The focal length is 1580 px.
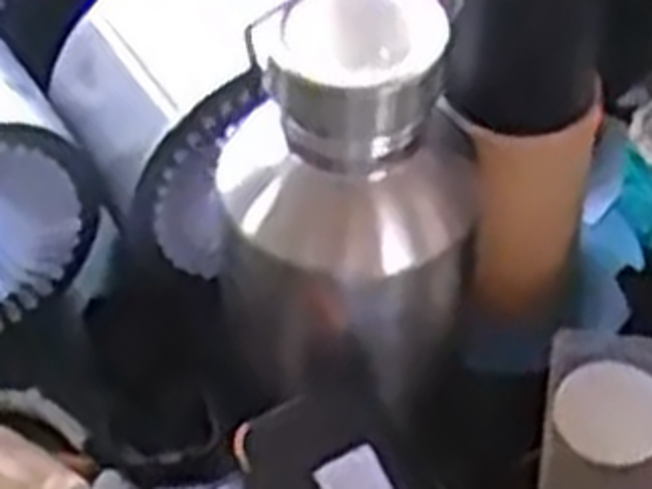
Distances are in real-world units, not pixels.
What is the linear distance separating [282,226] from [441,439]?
132 millimetres

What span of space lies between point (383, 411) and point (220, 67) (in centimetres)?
20.3

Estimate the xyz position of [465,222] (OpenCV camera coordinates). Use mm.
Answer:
(62, -10, 711)

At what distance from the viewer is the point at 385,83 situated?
2.168 feet

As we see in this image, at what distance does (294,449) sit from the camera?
0.690m

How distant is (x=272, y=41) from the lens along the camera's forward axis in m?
0.668

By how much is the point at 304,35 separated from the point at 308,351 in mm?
169

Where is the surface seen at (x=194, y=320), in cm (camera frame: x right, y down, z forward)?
(-6.7, 3.9, 80.5)

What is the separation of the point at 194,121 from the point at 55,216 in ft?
0.311

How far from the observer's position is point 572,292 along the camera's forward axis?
2.842 feet

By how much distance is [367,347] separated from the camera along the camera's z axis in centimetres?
74.6

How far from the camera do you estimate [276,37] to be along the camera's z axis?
0.669m

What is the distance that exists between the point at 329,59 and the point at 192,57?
0.581ft

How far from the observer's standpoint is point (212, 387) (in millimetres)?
797

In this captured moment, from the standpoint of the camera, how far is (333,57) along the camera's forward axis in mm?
665

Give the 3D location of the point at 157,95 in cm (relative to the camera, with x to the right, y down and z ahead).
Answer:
(-8.6, -7.7, 80.9)

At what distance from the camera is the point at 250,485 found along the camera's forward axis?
686 mm
